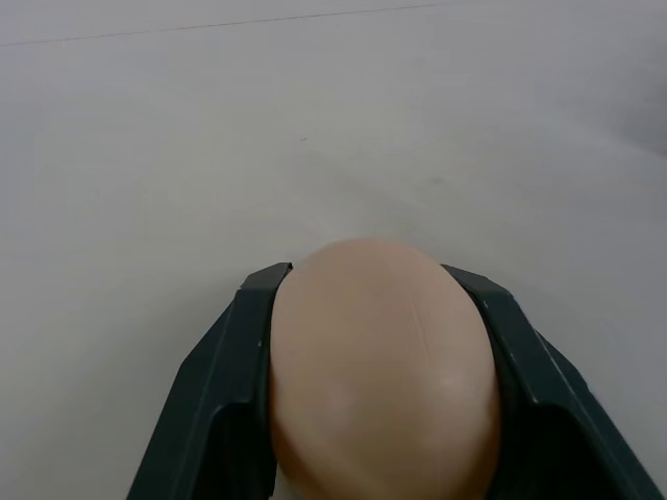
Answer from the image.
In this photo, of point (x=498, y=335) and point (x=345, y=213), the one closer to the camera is point (x=498, y=335).
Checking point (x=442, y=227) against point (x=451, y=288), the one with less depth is point (x=451, y=288).
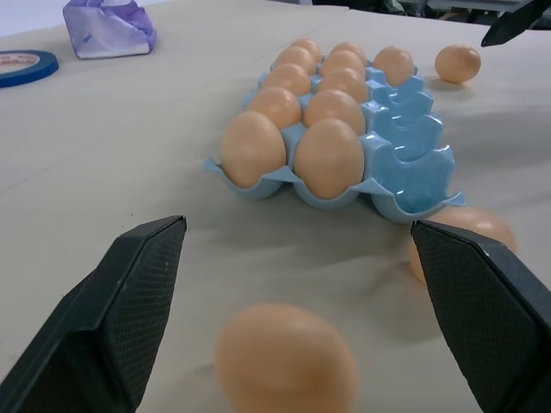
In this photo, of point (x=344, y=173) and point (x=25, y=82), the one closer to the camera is point (x=344, y=173).
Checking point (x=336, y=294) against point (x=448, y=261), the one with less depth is point (x=448, y=261).
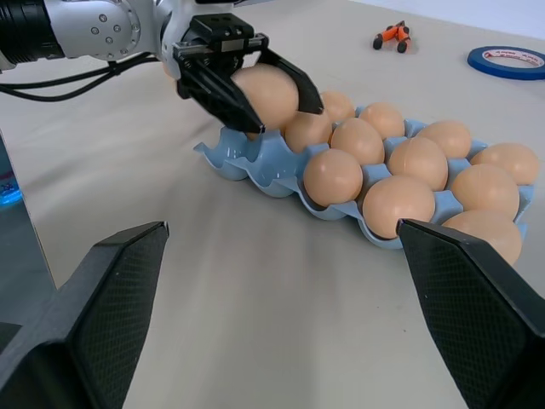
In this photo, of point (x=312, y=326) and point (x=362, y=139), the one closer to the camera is point (x=312, y=326).
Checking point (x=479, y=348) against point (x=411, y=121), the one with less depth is point (x=479, y=348).
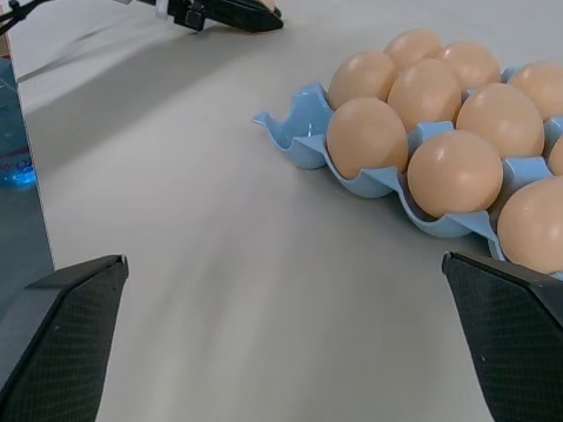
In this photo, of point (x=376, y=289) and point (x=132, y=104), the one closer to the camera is point (x=376, y=289).
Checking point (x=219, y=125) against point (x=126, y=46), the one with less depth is point (x=219, y=125).
